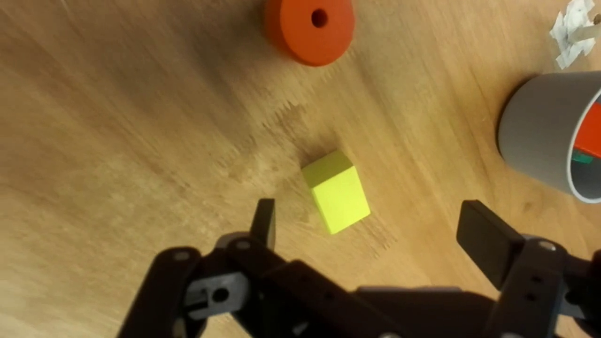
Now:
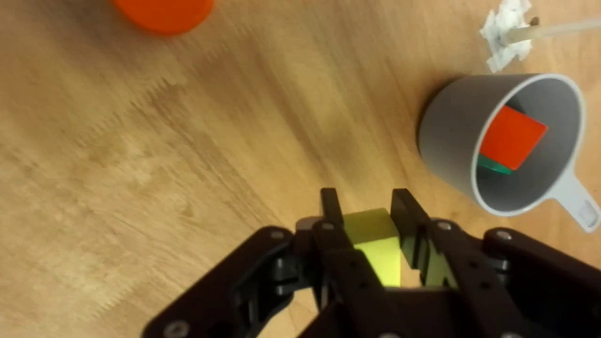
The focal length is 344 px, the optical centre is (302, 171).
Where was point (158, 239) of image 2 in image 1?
[280, 245]
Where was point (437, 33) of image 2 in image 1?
[512, 38]
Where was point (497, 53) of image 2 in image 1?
[565, 51]
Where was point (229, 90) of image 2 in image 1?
[340, 106]
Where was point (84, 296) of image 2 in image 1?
hidden
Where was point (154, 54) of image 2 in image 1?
[282, 80]
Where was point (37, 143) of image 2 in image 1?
[190, 166]
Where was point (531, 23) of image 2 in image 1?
[594, 21]
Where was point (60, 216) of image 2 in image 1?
[204, 229]
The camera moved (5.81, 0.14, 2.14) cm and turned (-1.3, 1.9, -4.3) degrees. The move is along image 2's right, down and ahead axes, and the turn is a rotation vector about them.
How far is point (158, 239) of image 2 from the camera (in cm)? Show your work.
Match in image 1: (280, 245)
Lens distortion: small
With the camera's turn undone = (280, 245) rotated by (1.3, -1.9, 4.3) degrees = (263, 235)
Shift in x = 263 - 158 = 105 px
Pixels from centre = 263 - 302 = -39 px
Depth = (focal length * move right - pixels from centre * move ahead) / shift = (344 * 5.81 - (-39) * 2.14) / 105 = (1998.64 - (-83.46)) / 105 = 2082.1 / 105 = 19.8 cm
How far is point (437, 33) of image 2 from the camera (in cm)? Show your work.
Match in image 1: (512, 38)
Lens distortion: small
With the camera's turn undone = (512, 38) rotated by (1.3, -1.9, 4.3) degrees = (508, 47)
Shift in x = 508 - 437 = 71 px
Pixels from centre = 508 - 302 = 206 px
Depth = (focal length * move right - pixels from centre * move ahead) / shift = (344 * 5.81 - 206 * 2.14) / 71 = (1998.64 - 440.84) / 71 = 1557.8 / 71 = 21.9 cm
